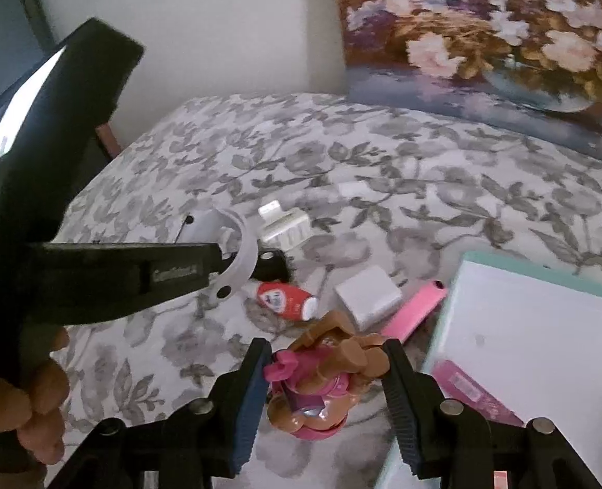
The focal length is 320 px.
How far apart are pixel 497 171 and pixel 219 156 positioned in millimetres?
410

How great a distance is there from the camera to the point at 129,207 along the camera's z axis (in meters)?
0.481

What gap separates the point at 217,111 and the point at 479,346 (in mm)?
655

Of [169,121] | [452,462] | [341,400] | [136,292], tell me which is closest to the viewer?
[452,462]

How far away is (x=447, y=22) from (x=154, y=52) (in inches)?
33.32

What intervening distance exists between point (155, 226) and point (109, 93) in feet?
1.216

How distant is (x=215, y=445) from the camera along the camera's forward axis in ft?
0.211

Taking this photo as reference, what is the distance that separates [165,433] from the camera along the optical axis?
2.47 inches

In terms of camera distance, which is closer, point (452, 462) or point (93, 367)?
point (452, 462)

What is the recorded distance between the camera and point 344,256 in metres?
0.302

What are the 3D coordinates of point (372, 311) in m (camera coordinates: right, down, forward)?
(0.053, 0.050, 0.232)

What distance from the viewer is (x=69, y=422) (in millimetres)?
245

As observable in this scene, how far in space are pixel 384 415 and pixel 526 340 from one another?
126 millimetres

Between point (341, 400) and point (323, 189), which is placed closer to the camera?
point (341, 400)

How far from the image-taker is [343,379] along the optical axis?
4.05 inches

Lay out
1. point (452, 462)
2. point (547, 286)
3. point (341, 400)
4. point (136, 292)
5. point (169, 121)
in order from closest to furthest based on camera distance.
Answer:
point (452, 462), point (136, 292), point (341, 400), point (547, 286), point (169, 121)

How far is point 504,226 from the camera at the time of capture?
0.271 m

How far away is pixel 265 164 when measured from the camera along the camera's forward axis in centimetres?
44.4

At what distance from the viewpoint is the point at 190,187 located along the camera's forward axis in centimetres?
46.0

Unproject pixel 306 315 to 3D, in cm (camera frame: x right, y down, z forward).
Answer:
(0.5, 5.7, 25.6)

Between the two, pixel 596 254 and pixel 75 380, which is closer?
pixel 596 254

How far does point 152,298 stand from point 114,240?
0.417m

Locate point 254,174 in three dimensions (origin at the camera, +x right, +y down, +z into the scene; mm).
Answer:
(-64, -96, 433)
